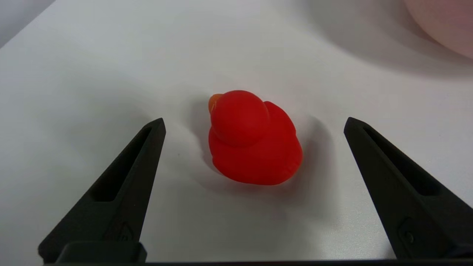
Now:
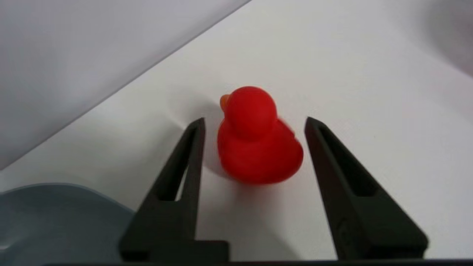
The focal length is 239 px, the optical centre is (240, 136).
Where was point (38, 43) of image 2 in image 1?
out of view
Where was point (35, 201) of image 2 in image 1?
out of view
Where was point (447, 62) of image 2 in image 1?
[318, 27]
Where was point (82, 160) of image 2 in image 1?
out of view
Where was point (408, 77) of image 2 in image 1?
[255, 59]
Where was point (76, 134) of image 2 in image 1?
out of view
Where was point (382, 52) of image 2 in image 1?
[231, 26]
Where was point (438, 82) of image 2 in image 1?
[294, 62]
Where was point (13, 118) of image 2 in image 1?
out of view
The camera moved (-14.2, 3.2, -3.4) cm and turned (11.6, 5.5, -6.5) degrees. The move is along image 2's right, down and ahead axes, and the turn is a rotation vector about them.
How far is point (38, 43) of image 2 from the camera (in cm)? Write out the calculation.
Match in image 1: out of view, so can't triangulate
Depth by eye ≈ 10.9 cm
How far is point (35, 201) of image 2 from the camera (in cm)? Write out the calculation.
Match in image 1: out of view, so can't triangulate
Depth by eye ≈ 10.8 cm
